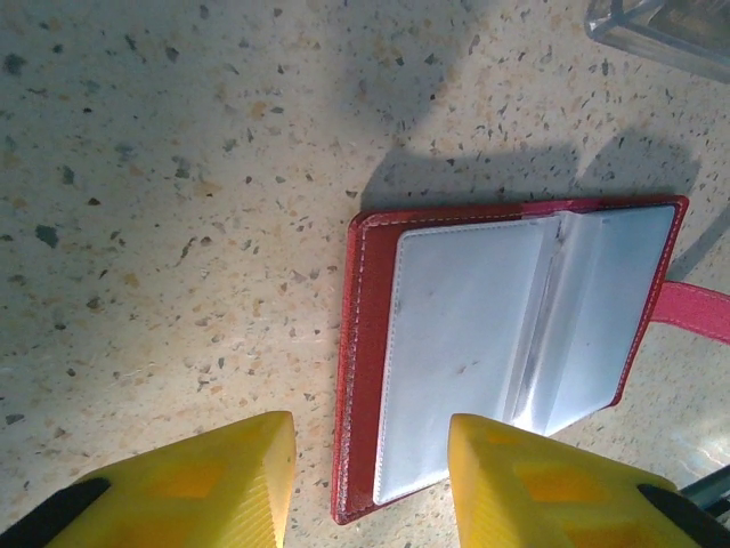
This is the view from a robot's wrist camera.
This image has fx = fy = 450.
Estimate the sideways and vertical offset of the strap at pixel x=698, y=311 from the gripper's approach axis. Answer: 15.2 cm to the right, 3.6 cm down.
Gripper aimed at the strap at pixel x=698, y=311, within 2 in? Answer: No.
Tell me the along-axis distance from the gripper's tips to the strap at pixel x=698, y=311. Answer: 10.9 cm.
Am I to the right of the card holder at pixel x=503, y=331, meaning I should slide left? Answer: No.
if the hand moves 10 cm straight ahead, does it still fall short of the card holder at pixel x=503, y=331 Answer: No.
